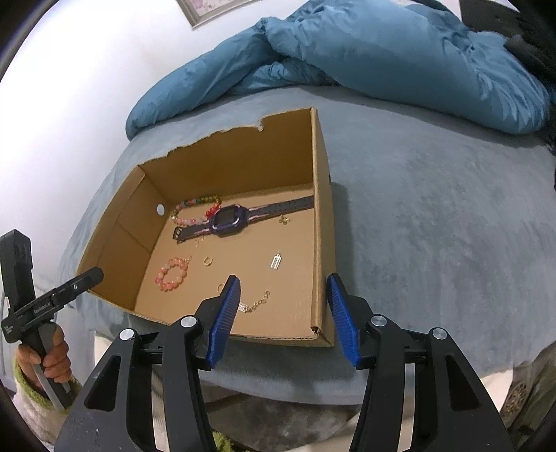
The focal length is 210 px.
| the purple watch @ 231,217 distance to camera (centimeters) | 27.6 |
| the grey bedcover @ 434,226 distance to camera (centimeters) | 19.9 |
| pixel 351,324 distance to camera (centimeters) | 7.5 |
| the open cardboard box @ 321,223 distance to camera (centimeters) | 13.3 |
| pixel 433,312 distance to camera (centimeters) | 15.0 |
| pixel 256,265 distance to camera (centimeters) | 24.0 |
